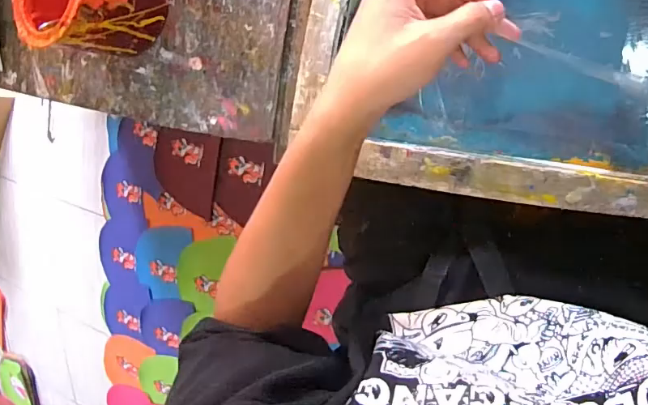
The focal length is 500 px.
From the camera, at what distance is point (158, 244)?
1.265 meters

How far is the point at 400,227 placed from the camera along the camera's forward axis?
484 mm

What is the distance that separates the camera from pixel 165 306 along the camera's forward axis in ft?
4.268

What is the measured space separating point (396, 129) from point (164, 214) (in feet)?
3.136

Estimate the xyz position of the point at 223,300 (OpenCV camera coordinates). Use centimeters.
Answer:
(-8.5, 8.1, 39.9)

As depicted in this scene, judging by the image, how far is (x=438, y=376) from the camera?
12.37 inches

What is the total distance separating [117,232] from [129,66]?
902 millimetres

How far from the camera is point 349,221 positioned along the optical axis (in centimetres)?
51.9

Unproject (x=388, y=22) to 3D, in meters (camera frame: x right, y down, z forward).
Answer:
(0.036, -0.107, 0.282)

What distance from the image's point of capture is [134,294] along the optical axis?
4.385ft

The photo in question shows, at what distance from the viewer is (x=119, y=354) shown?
1.407 meters

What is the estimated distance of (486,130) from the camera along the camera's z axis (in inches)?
16.22

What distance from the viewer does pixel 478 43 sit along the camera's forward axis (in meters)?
0.323

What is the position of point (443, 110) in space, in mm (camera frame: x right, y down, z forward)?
(104, -80, 422)
